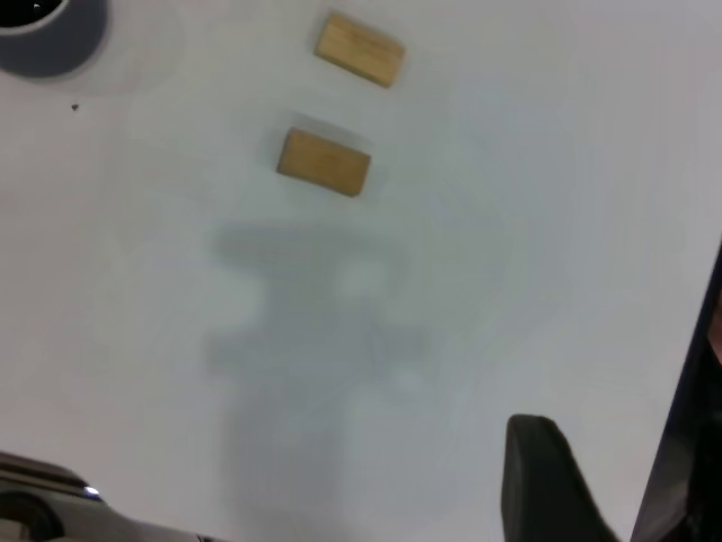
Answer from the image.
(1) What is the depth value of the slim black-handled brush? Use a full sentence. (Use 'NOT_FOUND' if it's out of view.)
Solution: NOT_FOUND
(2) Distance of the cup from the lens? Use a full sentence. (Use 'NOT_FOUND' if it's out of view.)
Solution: The cup is at a depth of 390 millimeters.
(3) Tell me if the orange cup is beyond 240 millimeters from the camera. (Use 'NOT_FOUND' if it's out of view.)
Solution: NOT_FOUND
